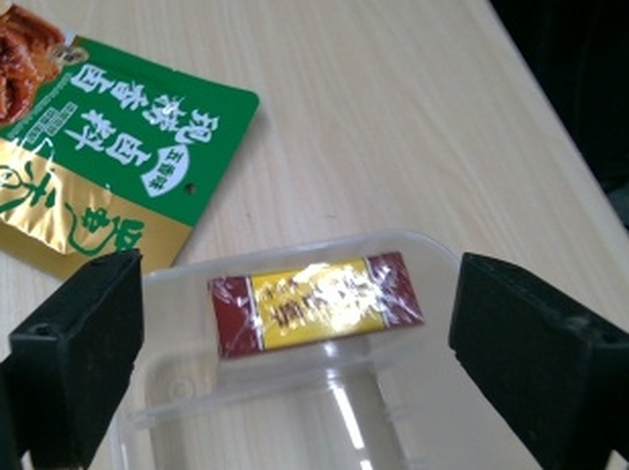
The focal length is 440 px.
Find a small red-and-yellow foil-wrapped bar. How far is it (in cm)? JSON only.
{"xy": [316, 304], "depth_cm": 12.3}
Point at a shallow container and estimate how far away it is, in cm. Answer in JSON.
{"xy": [436, 279], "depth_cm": 18.2}
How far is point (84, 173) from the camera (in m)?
0.26
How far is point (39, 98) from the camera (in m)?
0.28
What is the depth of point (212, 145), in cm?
28.1
